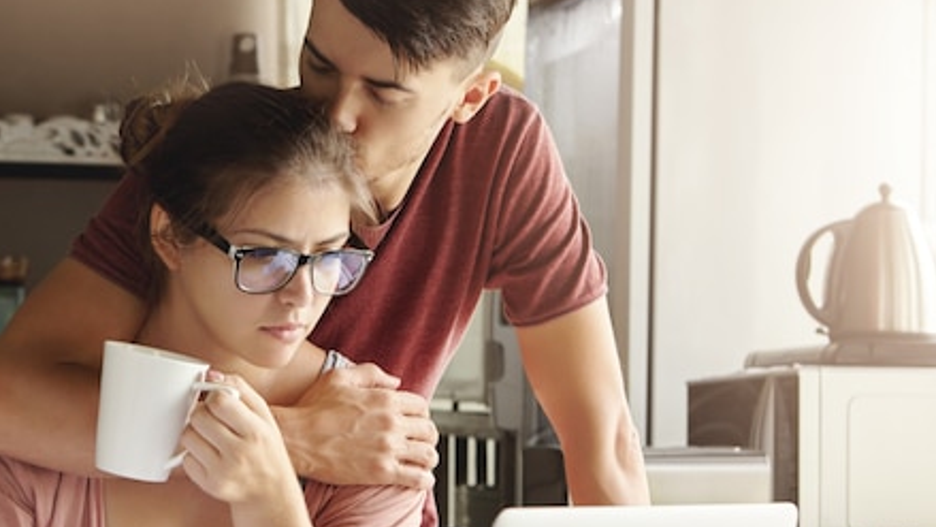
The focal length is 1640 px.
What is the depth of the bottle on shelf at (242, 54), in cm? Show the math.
Edges: (244, 32), (244, 80)
True size ~ 12.4 cm
Size in the image = 80 - 32 = 48 px
Depth = focal length * true size / size in the image = 1640 * 12.4 / 48 = 423.7 cm
